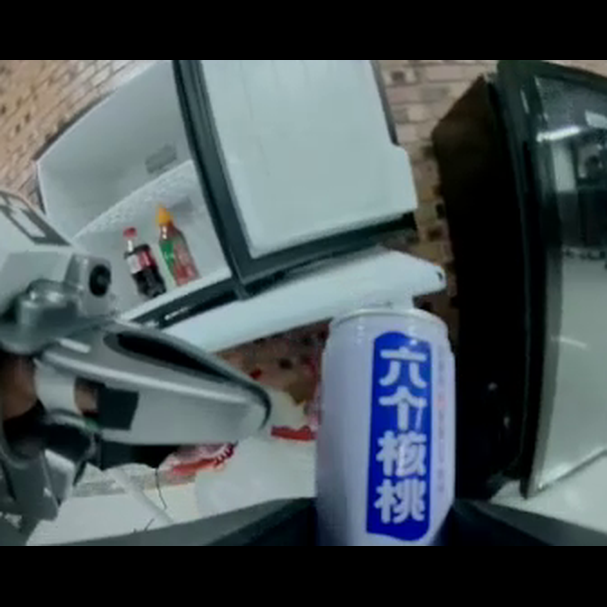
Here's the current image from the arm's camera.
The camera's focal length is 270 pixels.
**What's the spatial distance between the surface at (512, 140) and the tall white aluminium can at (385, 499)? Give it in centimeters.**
53.1

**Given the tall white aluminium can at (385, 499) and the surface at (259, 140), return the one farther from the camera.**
surface at (259, 140)

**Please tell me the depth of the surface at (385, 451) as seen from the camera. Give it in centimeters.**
7.0

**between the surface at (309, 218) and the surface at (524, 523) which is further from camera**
surface at (309, 218)

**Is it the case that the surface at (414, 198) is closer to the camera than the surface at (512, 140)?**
No

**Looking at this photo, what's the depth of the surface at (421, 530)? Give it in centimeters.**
5.8

